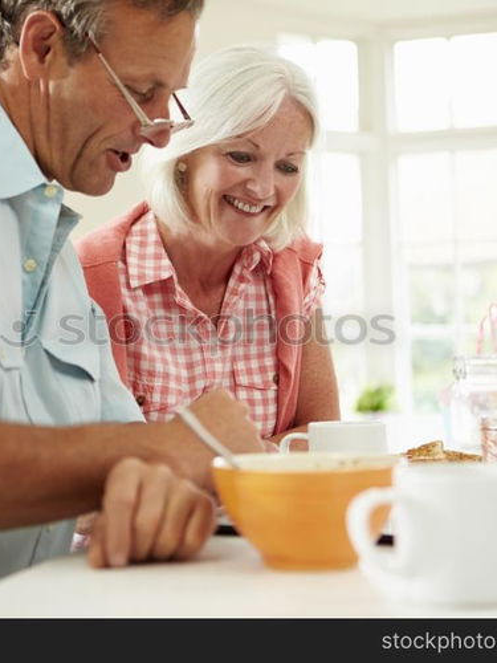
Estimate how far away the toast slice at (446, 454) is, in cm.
143.6
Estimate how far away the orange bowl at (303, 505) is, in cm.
85.1
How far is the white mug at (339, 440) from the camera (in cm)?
132.4
